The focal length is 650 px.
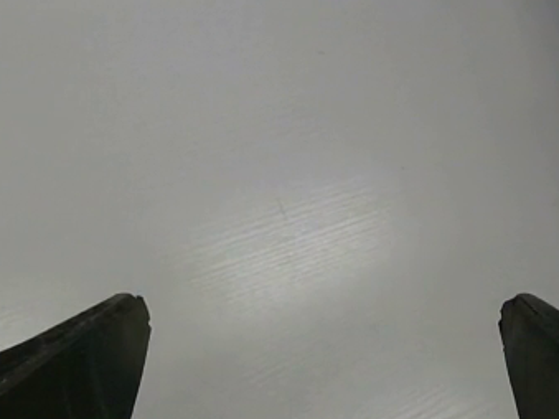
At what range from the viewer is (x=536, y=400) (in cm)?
11.7

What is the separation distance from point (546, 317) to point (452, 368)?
0.355 metres

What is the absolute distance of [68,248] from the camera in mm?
389

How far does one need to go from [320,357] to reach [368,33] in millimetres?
244

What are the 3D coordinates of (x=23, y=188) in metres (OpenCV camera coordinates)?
(-0.147, -0.012, 0.391)

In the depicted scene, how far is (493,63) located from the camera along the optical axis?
52.5cm

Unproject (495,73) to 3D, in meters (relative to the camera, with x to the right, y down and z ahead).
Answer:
(0.179, -0.113, 0.523)

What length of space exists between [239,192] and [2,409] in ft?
1.116

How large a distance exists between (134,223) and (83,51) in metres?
0.114

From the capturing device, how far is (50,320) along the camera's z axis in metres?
0.376

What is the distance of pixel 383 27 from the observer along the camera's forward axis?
497 millimetres

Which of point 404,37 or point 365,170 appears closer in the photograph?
point 365,170

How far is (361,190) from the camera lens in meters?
0.453

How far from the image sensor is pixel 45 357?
4.11 inches

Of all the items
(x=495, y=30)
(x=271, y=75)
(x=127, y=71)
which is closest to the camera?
(x=127, y=71)

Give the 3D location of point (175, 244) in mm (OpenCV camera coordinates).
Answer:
(-63, 22, 407)

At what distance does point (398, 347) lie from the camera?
0.439 meters

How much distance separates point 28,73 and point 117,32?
0.061m

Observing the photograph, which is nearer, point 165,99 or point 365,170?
point 165,99

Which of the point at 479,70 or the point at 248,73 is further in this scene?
the point at 479,70

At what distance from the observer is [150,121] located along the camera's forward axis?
42.3 centimetres

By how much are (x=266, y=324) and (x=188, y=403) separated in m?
0.067

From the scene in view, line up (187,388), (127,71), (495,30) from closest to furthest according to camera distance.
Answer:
1. (187,388)
2. (127,71)
3. (495,30)
